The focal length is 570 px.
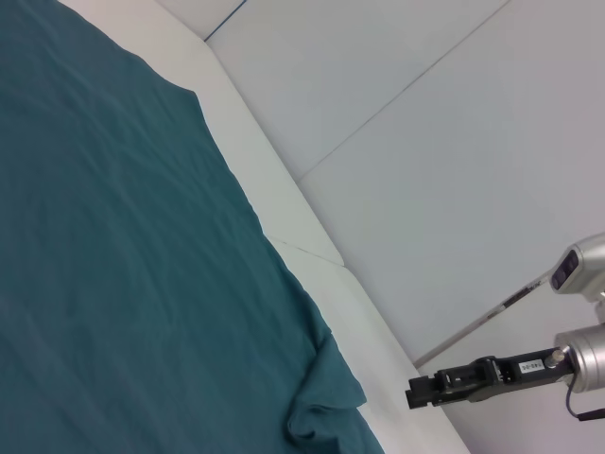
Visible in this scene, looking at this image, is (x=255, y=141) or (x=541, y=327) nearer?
(x=541, y=327)

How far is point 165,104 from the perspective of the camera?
2.301 feet

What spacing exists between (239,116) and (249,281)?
0.490 m

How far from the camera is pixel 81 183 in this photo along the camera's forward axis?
43.3 centimetres

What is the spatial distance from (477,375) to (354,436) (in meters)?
0.136

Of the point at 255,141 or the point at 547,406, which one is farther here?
the point at 255,141

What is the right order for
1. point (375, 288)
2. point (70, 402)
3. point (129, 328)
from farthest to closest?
point (375, 288)
point (129, 328)
point (70, 402)

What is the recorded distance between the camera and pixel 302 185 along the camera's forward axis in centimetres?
101.7

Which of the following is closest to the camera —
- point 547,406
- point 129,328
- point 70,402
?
point 70,402

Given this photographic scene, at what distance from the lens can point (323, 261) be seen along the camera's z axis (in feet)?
2.763

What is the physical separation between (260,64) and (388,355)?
1.977 ft

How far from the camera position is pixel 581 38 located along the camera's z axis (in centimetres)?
80.9

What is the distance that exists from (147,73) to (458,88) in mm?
470

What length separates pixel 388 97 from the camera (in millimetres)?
956

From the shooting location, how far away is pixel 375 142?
0.959m

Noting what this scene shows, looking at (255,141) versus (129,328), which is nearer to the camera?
(129,328)

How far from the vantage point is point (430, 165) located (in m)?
0.904

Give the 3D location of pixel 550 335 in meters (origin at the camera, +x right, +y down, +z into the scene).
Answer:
(0.345, 0.142, 0.790)

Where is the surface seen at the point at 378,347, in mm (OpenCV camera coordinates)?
(112, 159, 785)

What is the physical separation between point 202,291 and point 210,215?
0.136m

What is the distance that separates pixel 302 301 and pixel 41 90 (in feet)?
1.065

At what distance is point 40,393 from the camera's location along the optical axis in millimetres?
277

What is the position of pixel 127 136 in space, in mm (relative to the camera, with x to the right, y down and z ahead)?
(-162, -90, 553)
